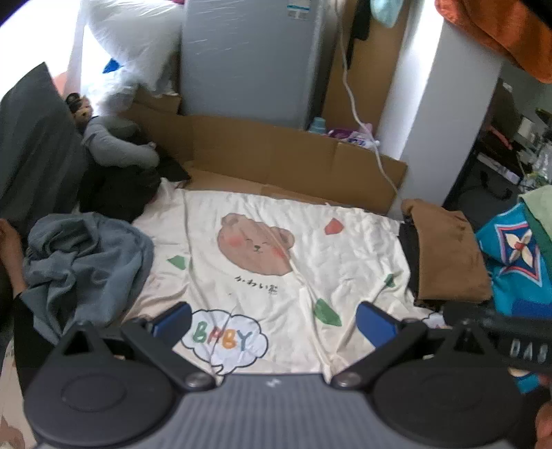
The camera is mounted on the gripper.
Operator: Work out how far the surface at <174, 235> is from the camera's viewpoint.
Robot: 24.3 inches.
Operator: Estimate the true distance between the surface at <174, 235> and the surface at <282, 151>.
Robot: 16.5 inches.
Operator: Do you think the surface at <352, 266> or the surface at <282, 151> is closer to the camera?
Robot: The surface at <352, 266>.
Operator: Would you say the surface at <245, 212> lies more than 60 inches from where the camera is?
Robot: Nope.
